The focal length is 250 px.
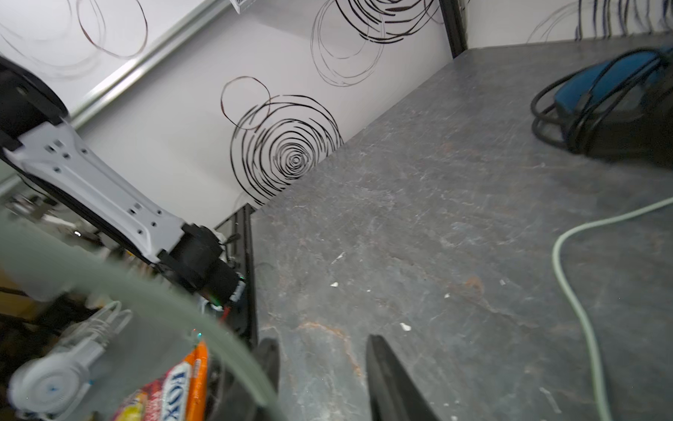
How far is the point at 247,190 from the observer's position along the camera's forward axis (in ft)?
2.32

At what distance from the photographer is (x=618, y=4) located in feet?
1.43

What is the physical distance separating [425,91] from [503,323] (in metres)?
0.54

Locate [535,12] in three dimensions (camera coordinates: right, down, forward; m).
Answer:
(0.409, -0.383, 0.539)

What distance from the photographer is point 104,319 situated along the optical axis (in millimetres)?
549

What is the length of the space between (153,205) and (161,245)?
0.179 ft

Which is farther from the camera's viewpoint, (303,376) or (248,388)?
(303,376)

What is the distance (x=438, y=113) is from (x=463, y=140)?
122mm

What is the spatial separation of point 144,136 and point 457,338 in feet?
2.35

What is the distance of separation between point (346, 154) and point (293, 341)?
41.5 centimetres

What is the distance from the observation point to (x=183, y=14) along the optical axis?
50.0 cm

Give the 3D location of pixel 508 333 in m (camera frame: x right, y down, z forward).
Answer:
(0.150, 0.101, 0.233)

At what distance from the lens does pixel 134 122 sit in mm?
553

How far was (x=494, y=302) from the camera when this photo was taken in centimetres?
25.4

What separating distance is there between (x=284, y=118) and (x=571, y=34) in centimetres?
61.6

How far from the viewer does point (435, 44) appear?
70.9 cm

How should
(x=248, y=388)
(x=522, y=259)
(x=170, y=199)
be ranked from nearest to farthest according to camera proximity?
(x=248, y=388)
(x=522, y=259)
(x=170, y=199)

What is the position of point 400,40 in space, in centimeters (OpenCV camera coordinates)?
(16.7, -42.4, 67.4)

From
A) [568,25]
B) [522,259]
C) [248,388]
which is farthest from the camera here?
[568,25]

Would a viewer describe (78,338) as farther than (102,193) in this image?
Yes

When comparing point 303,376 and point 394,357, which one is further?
point 303,376

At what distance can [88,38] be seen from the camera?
18.34 inches

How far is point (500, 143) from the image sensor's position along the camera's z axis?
0.39m
